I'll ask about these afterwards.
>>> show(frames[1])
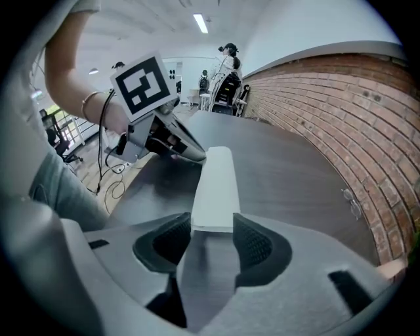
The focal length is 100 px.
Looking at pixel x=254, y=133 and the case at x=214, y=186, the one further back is pixel x=254, y=133.
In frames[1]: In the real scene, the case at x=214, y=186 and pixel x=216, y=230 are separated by 5.4 centimeters, point to point.
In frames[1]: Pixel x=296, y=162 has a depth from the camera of 27.4 centimeters.
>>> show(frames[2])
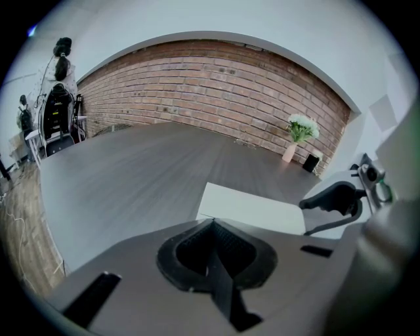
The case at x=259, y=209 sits 12.2 centimeters from the camera.
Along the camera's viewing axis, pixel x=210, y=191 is 12.8 centimeters out.
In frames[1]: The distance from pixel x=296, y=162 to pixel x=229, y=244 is 33.2 centimeters.
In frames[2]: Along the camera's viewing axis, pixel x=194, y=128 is 61.7 centimeters out.
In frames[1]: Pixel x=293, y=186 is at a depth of 19.1 centimeters.
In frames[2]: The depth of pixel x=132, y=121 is 79.6 centimeters.
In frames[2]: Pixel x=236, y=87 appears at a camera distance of 52.8 centimeters.
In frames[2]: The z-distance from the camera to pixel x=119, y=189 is 11.6 centimeters.
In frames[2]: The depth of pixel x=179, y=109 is 67.1 centimeters.
